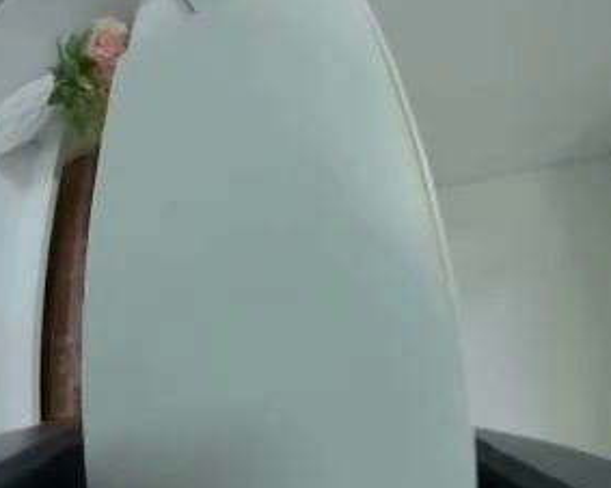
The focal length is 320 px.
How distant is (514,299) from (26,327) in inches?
26.85

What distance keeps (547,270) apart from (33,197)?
0.774 m

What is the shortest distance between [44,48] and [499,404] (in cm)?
69.3

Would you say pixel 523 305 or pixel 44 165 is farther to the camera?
pixel 44 165

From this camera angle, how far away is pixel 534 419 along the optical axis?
224 millimetres

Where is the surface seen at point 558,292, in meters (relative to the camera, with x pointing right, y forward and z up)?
(0.218, 0.247, -0.040)

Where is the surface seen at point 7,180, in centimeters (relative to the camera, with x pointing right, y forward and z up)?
(-56.2, 46.8, 12.7)

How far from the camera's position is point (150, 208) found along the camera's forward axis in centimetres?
6.9

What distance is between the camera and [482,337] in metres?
0.256

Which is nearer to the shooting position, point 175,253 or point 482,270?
point 175,253

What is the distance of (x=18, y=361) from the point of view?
0.417m

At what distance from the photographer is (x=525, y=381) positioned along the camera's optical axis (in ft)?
0.773

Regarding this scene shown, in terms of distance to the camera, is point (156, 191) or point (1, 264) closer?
point (156, 191)

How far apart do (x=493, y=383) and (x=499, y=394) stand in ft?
0.035

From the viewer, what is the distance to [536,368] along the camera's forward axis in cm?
23.6

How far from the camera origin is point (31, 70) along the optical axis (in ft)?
1.214

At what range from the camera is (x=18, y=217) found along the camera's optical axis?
485mm

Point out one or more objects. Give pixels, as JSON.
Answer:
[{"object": "slab", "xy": [264, 242]}]
